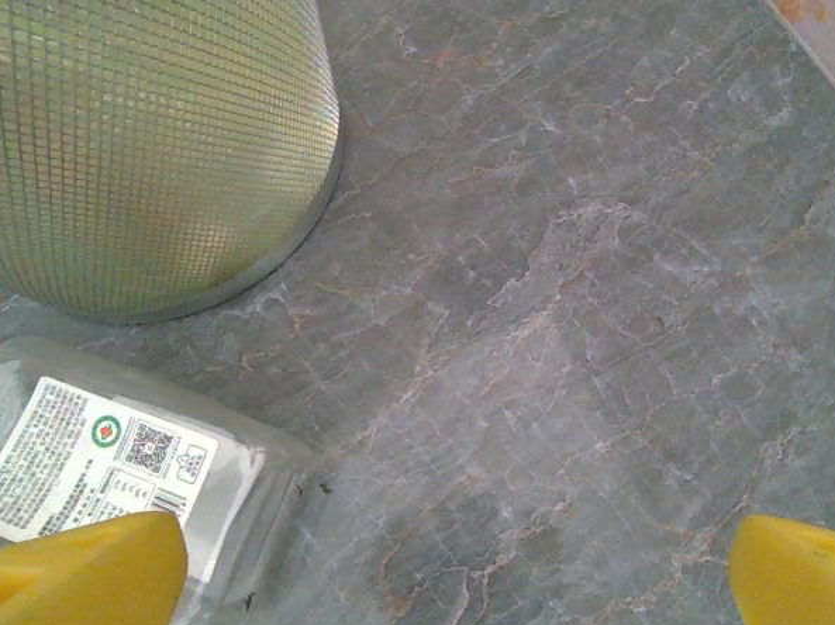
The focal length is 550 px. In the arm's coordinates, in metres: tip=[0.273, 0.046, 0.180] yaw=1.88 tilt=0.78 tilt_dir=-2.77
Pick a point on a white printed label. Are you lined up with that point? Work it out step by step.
White printed label: pixel (86, 458)
Spot straight below the gripper: (480, 524)
Error right in the image: about -0.155 m
Error up in the image: about 0.025 m
Image right, in the arm's axes = (cos(yaw), sin(yaw)) = (cos(1.88), sin(1.88)) = (-0.304, 0.953)
Image up, in the arm's axes = (-sin(yaw), cos(yaw)) = (-0.953, -0.304)
Move = error right * image right + error up * image up = -0.155 * (-0.304, 0.953) + 0.025 * (-0.953, -0.304) = (0.023, -0.155) m
New position = tip + move = (0.273, 0.046) + (0.023, -0.155) = (0.296, -0.109) m
Length of the move = sqrt(0.023^2 + (-0.155)^2) = 0.157 m
Lined up (within 0.02 m)? 0.157 >= 0.02, so no
